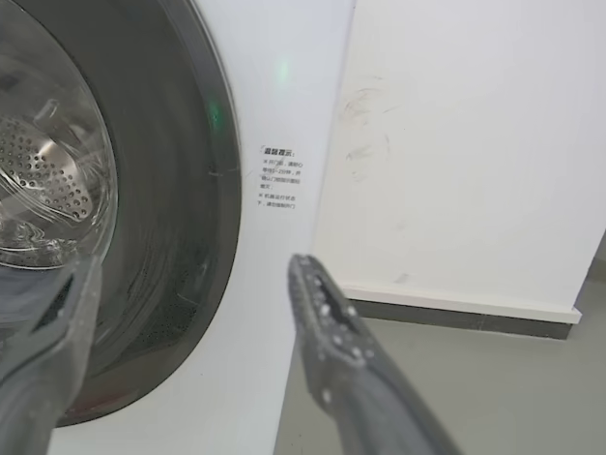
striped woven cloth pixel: No striped woven cloth in this image.
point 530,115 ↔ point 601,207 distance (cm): 23.5
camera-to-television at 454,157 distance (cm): Can't see any television.
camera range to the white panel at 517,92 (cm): 94.1
